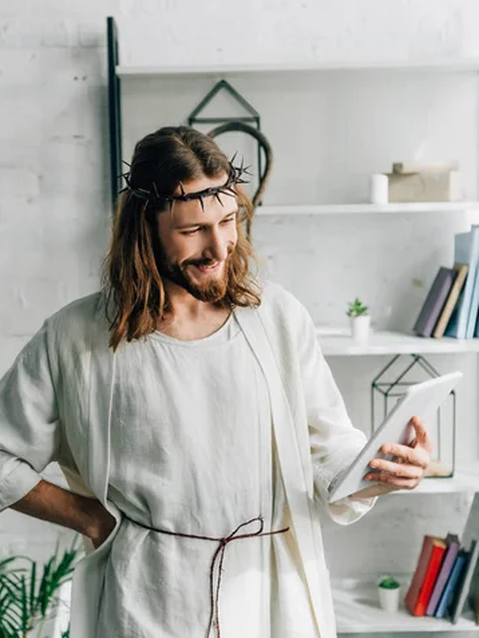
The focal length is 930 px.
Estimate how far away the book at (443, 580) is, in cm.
226.2
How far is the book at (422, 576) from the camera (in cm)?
228.7
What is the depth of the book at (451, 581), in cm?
227.0
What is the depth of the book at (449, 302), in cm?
222.1
